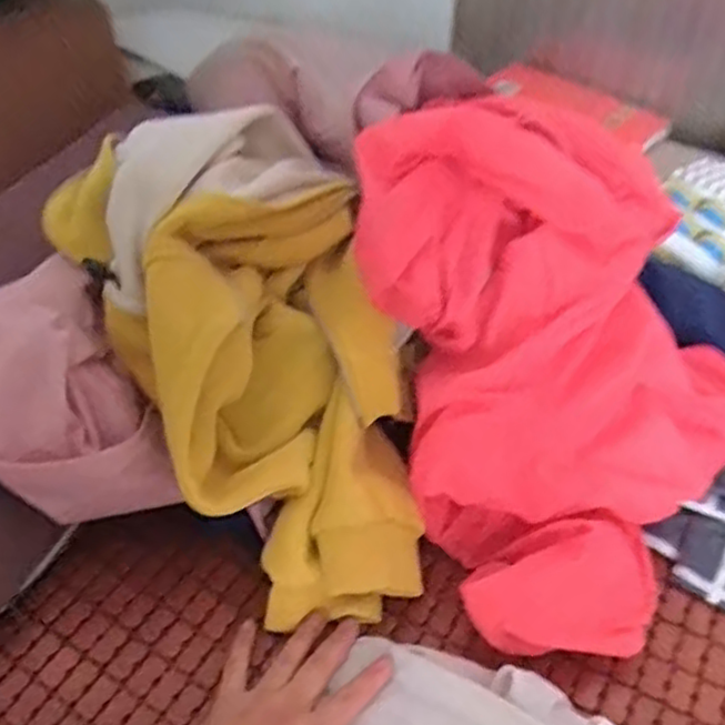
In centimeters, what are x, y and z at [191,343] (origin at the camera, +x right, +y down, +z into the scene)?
(-11.6, -1.3, 51.4)

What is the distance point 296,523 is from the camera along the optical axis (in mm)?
546

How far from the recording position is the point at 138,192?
1.721 feet

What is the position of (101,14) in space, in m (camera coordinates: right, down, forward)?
(-0.340, -0.453, 0.989)

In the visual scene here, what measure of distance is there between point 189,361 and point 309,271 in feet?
0.54

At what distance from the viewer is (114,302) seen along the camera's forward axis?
0.53 metres

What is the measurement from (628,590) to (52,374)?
0.42 metres

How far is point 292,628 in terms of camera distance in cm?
55.3

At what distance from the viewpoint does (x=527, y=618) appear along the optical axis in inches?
19.72

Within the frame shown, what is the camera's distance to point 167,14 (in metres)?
1.07

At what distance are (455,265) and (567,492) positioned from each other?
0.597 ft

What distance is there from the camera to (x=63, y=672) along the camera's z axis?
525mm

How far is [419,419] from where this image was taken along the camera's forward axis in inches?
22.34

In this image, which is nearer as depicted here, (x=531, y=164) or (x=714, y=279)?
(x=531, y=164)

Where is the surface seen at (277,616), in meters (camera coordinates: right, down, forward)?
(-0.062, 0.185, 0.552)

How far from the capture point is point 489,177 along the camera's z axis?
567mm

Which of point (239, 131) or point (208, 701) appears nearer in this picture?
point (208, 701)

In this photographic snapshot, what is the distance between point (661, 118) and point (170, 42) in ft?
2.30

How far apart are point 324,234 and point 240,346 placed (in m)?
0.16

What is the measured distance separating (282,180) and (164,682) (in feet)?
1.27

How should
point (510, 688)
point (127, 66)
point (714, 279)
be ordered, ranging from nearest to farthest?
point (510, 688), point (714, 279), point (127, 66)

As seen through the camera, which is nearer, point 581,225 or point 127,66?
point 581,225

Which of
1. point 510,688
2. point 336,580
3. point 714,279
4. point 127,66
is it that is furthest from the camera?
point 127,66
